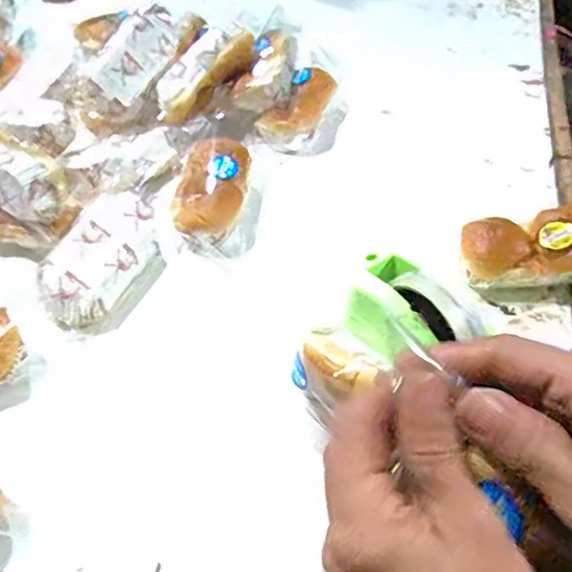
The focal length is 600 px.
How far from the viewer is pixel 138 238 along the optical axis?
602 millimetres

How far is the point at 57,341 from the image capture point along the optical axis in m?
0.57

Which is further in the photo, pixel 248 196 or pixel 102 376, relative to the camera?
pixel 248 196

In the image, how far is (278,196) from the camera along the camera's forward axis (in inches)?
27.56

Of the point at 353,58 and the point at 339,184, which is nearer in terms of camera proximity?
the point at 339,184

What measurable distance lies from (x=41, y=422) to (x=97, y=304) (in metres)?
0.12

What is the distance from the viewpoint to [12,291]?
625 mm

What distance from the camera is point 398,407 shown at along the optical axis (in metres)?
0.22

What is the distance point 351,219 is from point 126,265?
24.9cm

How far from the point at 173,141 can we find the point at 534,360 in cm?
59.6

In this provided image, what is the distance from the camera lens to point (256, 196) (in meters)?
0.68

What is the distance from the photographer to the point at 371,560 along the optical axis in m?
0.20

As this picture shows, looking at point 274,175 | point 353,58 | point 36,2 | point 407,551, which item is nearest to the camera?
point 407,551

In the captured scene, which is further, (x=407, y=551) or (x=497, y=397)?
(x=497, y=397)

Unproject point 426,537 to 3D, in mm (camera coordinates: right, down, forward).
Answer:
(46, 83, 199)

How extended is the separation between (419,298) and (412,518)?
25.3 cm

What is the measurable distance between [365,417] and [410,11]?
0.99m

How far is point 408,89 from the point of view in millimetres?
858

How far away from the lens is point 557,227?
560 millimetres

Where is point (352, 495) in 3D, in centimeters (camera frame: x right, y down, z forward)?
(2.3, 7.2, 20.7)

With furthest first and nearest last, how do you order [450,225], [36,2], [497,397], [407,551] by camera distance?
[36,2] → [450,225] → [497,397] → [407,551]

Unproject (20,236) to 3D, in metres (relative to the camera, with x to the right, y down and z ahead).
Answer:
(-0.275, -0.052, 0.628)

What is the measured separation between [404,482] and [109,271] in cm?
43.2
